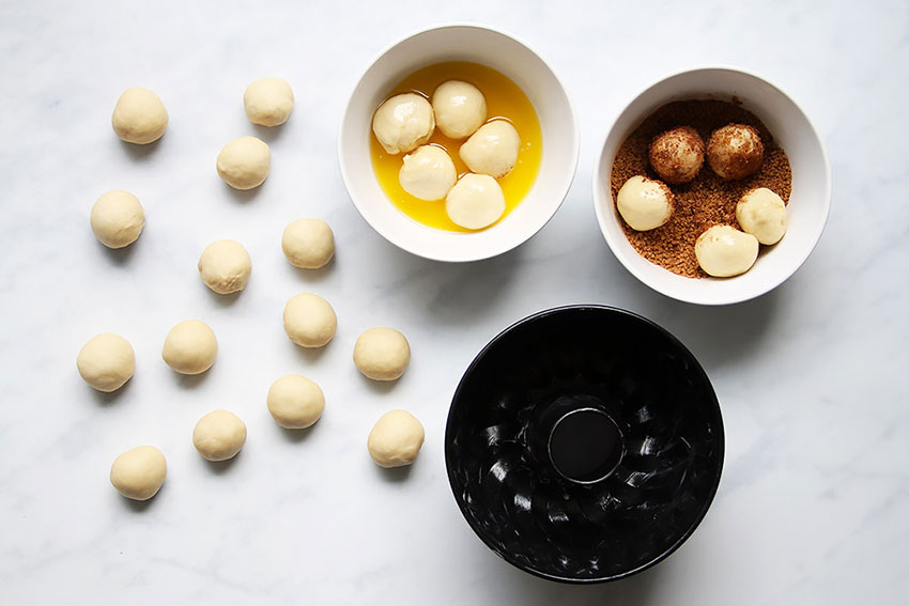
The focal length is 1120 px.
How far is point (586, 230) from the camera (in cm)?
95.7
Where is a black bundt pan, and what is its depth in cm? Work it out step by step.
Position in the image: (620, 475)
Edges: (468, 522), (699, 366)
Size in pixels = √((699 - 468)² + (522 - 366)²) = 279 px
Real size ≈ 22.2 cm
Distance = focal length · real size / size in pixels = 1120 · 22.2 / 279 = 89.1 cm
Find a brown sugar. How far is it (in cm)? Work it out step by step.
Position in the image: (704, 188)
Edges: (644, 257), (744, 109)
Size in pixels = √((744 - 644)² + (257 - 109)²) = 179 px
Real size ≈ 14.6 cm
Distance = focal length · real size / size in pixels = 1120 · 14.6 / 179 = 91.4 cm
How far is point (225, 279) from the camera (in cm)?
92.9
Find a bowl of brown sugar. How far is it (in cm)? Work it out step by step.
Position in the image: (711, 187)
Edges: (638, 279), (786, 95)
Size in pixels = √((786 - 638)² + (279 - 95)²) = 236 px
Real size ≈ 19.0 cm
Distance = focal length · real size / size in pixels = 1120 · 19.0 / 236 = 90.2 cm
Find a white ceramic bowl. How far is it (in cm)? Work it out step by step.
Position in the image: (799, 200)
Edges: (715, 303), (737, 70)
Size in pixels = √((737 - 715)² + (303 - 70)²) = 234 px
Real size ≈ 18.7 cm
Distance = focal length · real size / size in pixels = 1120 · 18.7 / 234 = 89.5 cm
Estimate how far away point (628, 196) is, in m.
0.894
